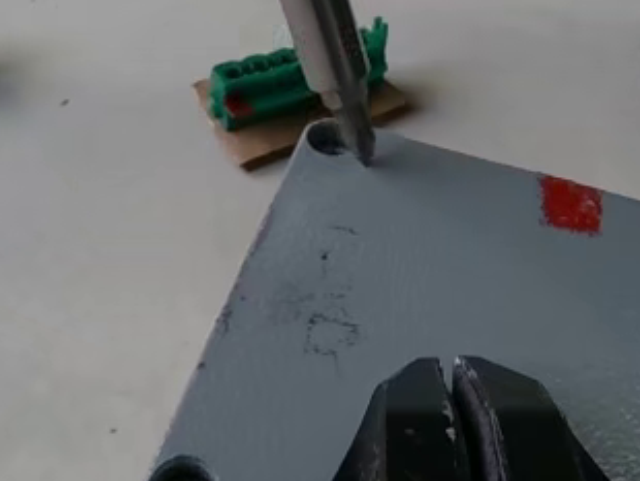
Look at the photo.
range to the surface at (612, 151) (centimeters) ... 21.7
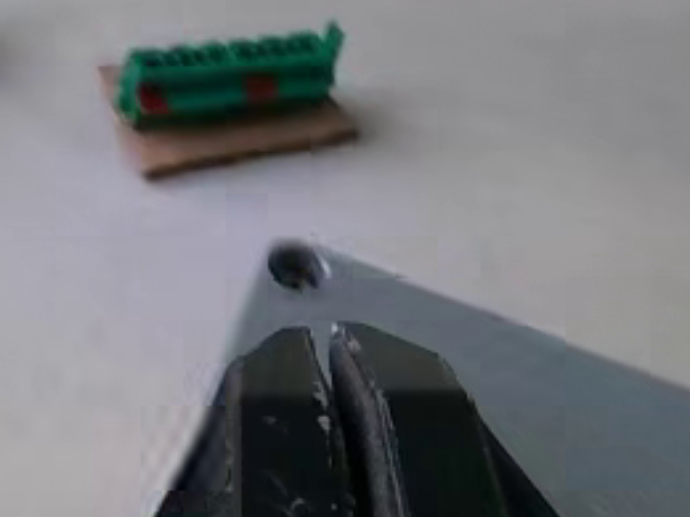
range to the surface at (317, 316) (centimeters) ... 12.0
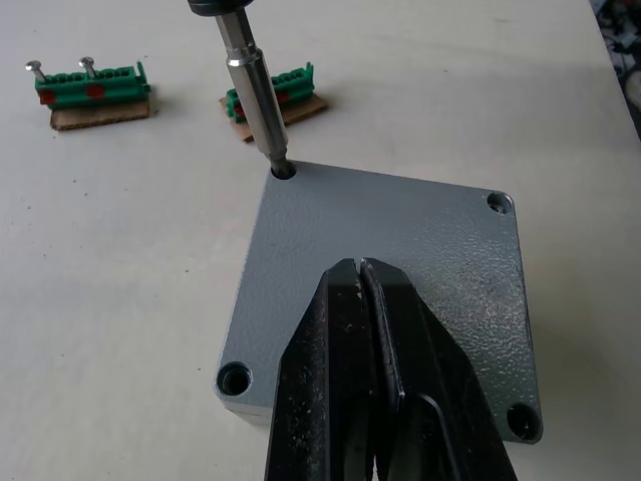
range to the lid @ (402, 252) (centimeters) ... 10.8
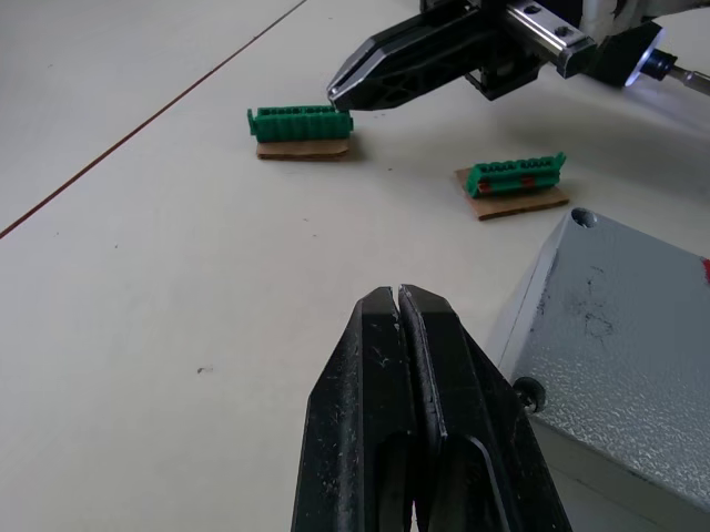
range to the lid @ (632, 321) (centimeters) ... 11.0
